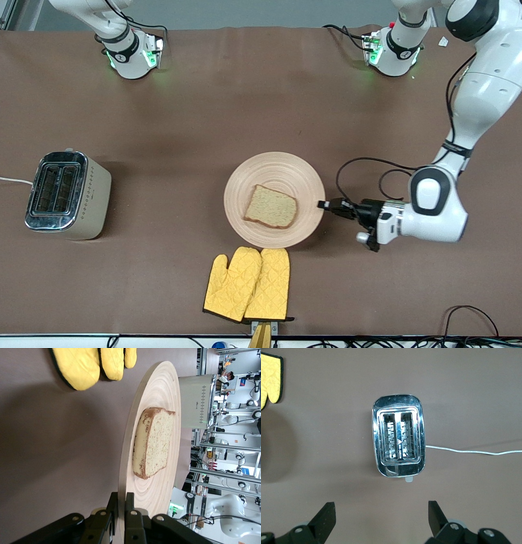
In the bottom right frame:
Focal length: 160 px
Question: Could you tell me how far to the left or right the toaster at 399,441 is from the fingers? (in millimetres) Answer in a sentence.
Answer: Lining my fingers up with the toaster at 399,441 takes a sideways move of 35 millimetres right.

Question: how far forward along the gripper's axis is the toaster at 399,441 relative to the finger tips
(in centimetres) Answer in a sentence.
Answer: Counting only the direction the gripper points, the toaster at 399,441 is ahead of the jaw tips by 31.8 centimetres.

